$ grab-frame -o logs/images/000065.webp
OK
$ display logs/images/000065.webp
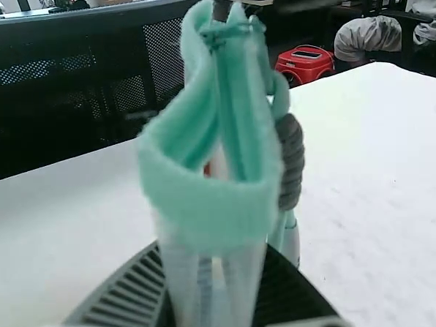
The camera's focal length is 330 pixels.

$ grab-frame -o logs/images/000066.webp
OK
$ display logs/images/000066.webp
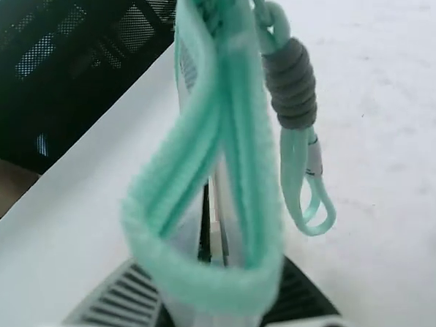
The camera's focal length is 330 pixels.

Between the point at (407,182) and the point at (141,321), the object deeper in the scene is the point at (407,182).
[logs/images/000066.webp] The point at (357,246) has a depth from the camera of 20.3 centimetres.
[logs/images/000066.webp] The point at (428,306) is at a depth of 17.6 centimetres.
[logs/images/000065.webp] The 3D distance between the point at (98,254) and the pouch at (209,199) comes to 20.8 centimetres.
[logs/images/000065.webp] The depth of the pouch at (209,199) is 11.2 centimetres.
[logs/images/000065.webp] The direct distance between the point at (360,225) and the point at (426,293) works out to 7.0 centimetres.
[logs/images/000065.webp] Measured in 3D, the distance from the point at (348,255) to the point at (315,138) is 16.1 centimetres.
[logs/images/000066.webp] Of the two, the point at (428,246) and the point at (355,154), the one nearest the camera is the point at (428,246).
